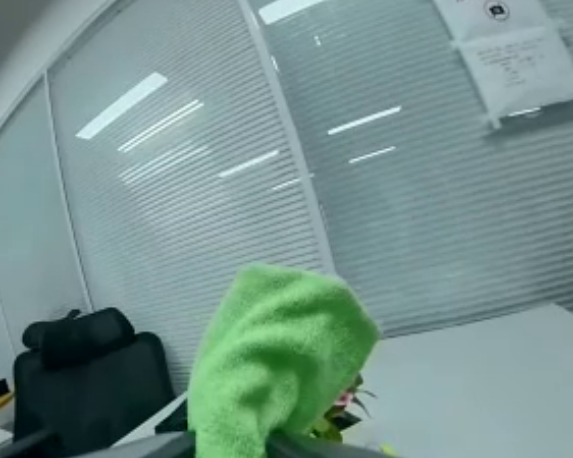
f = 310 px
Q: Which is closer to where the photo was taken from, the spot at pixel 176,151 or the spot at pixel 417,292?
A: The spot at pixel 417,292.
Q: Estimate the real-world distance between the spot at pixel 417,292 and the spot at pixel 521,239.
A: Roughly 31 centimeters.
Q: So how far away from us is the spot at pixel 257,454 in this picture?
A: Roughly 8 centimeters.
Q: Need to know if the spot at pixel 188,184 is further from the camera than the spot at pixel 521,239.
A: Yes.
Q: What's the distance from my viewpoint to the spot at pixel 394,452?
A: Roughly 34 centimeters.
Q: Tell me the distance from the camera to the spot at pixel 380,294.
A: Roughly 86 centimeters.
